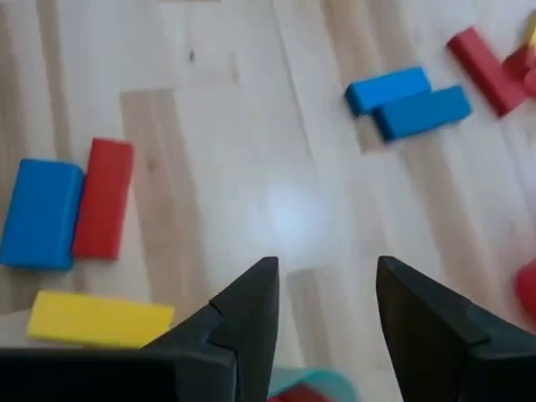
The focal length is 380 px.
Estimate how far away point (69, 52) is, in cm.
26.0
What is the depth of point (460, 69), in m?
0.36
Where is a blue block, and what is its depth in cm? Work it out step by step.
Position in the image: (36, 245)
Edges: (33, 268), (47, 161)
Apparent size = √((47 - 33)² + (268 - 161)²) = 108 px
Physical size ≈ 6.1 cm
Depth = focal length × physical size / apparent size = 380 × 6.1 / 108 = 21.5 cm
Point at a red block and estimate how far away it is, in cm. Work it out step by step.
Position in the image: (97, 242)
Edges: (94, 257), (113, 141)
Apparent size = √((113 - 94)² + (257 - 141)²) = 118 px
Physical size ≈ 7.4 cm
Depth = focal length × physical size / apparent size = 380 × 7.4 / 118 = 23.8 cm
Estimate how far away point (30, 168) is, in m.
0.21
